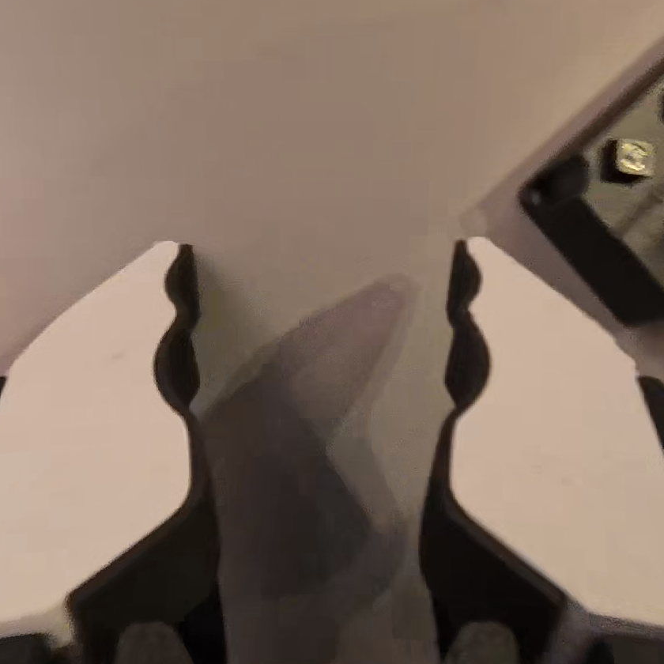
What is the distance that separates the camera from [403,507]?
150 millimetres

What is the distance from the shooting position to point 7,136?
138mm

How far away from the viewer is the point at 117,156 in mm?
142

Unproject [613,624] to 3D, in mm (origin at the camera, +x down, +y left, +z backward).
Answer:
(28, -27, -63)

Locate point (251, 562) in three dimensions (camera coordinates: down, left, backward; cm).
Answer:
(5.0, 1.8, -14.4)

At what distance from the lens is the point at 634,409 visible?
0.280ft

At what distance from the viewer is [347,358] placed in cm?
15.0

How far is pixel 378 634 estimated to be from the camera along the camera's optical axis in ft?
0.485

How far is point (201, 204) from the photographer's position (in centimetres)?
14.5

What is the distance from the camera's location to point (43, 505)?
0.072m

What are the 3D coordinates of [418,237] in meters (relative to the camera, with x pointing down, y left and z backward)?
(-0.023, -0.021, -0.154)

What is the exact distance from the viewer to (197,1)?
0.483 feet
